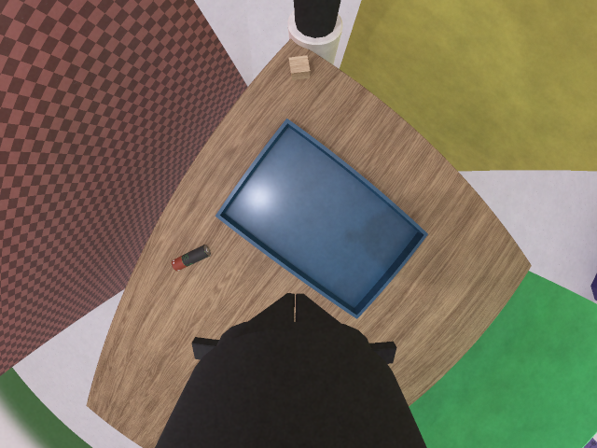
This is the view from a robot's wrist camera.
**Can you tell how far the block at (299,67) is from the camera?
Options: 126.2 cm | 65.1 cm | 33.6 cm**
33.6 cm

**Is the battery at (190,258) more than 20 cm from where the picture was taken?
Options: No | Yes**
Yes

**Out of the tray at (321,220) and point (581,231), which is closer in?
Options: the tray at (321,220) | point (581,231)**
the tray at (321,220)

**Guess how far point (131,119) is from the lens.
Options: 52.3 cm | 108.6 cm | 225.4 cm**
52.3 cm

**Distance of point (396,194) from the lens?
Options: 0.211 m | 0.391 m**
0.391 m

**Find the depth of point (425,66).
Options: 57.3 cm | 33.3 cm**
57.3 cm

